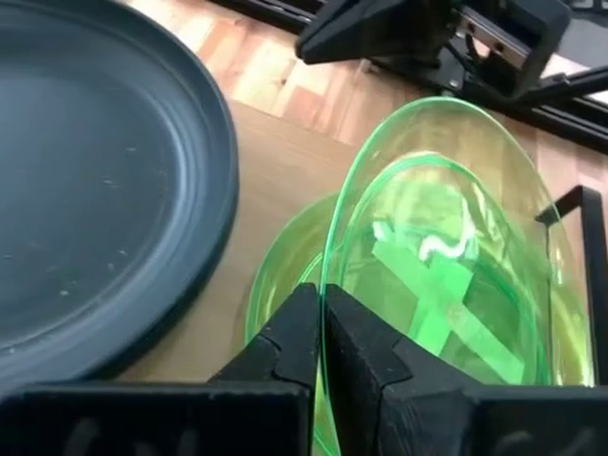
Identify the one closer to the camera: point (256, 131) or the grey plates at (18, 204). grey plates at (18, 204)
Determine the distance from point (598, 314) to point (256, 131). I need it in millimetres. 184
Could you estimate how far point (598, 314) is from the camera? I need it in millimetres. 177
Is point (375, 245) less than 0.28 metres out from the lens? yes
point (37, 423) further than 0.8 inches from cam yes
